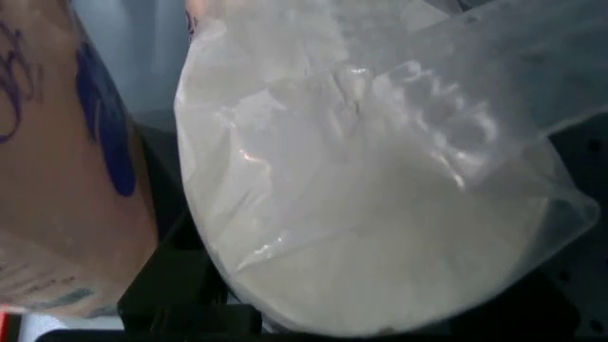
Tell me the distance from the viewpoint to point 102,202. Tell me briefly.
Answer:
The camera sees point 102,202 at a depth of 15.1 centimeters.
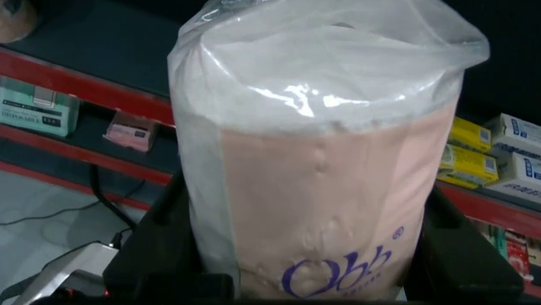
Tell me the distance from the viewpoint to the red-edged shelf near 82,80. Tell me briefly.
Answer:
The camera sees the red-edged shelf near 82,80 at a depth of 40.2 centimeters.
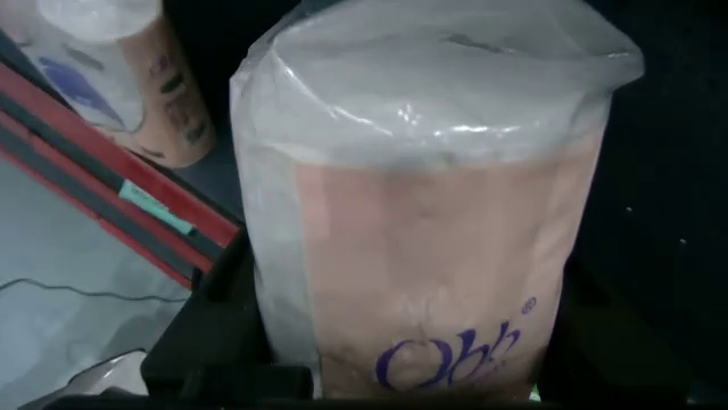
Tell me the distance from the viewpoint to point 645,284. Tell me briefly.
Answer:
The camera sees point 645,284 at a depth of 39.7 centimeters.
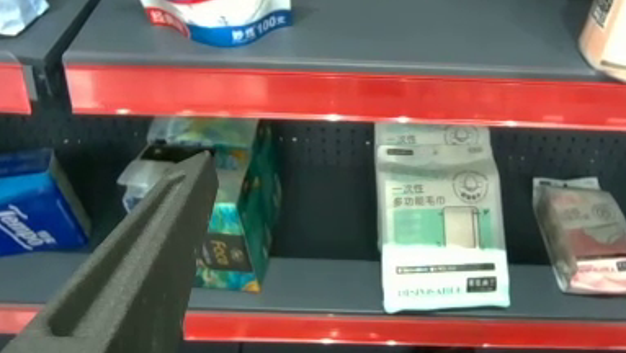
Tell me the distance from the viewpoint to point 113,178. Tell me briefly.
Answer:
The camera sees point 113,178 at a depth of 87.5 centimeters.
